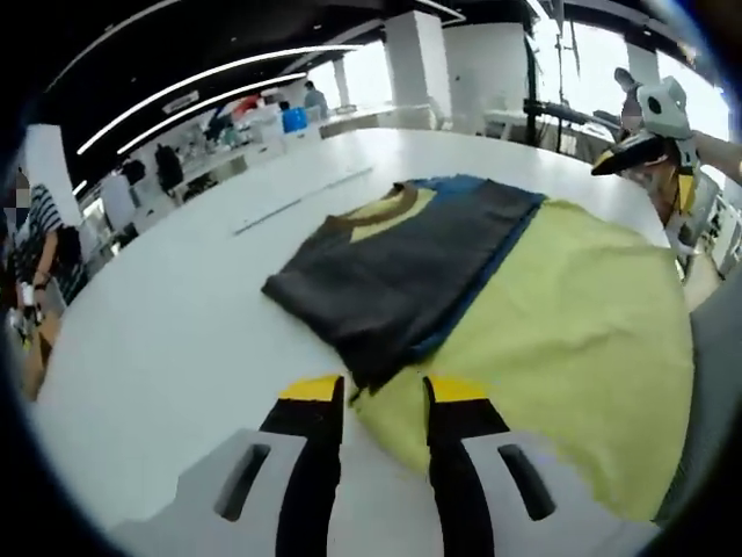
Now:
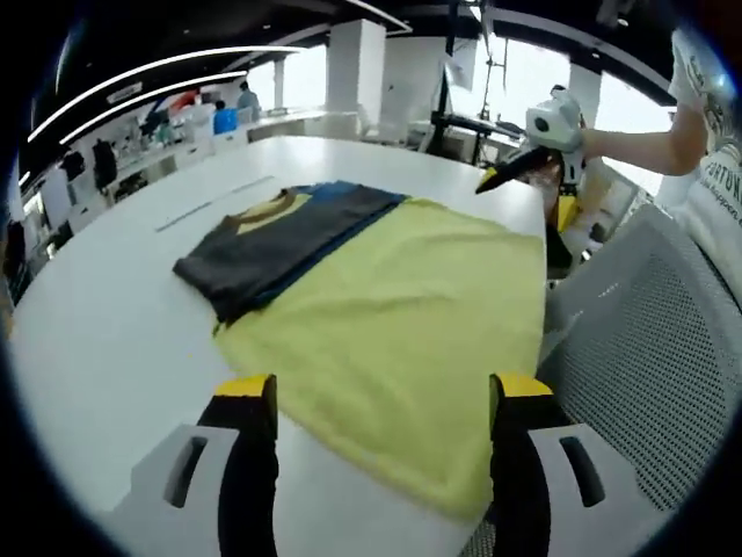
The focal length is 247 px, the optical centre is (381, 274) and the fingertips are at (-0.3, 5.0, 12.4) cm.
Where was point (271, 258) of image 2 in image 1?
[420, 280]
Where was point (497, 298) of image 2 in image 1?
[662, 328]
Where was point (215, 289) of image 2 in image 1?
[344, 331]
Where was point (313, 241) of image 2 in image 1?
[470, 256]
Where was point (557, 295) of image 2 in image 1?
[695, 318]
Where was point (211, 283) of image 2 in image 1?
[335, 320]
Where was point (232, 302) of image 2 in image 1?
[379, 354]
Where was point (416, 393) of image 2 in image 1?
[621, 462]
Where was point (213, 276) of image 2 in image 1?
[334, 307]
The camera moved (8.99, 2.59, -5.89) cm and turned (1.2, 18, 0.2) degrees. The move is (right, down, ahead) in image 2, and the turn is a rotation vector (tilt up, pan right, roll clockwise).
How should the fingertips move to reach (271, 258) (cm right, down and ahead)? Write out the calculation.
Match in image 1: (420, 280)
Lens distortion: too large to triangulate
Depth ≈ 25.3 cm
Right of the camera ≈ -12.1 cm
Down from the camera ≈ -1.8 cm
From the fingertips = (right, down, depth) - fingertips = (-12.1, -1.8, 25.3) - (-0.3, 5.0, 12.4) = (-11.8, -6.8, 12.9) cm
Between the fingers? no
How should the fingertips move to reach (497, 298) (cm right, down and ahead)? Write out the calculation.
Match in image 1: (662, 328)
Lens distortion: too large to triangulate
Depth ≈ 23.3 cm
Right of the camera ≈ 12.0 cm
Down from the camera ≈ 2.5 cm
From the fingertips = (right, down, depth) - fingertips = (12.0, 2.5, 23.3) - (-0.3, 5.0, 12.4) = (12.3, -2.5, 10.9) cm
Between the fingers? no
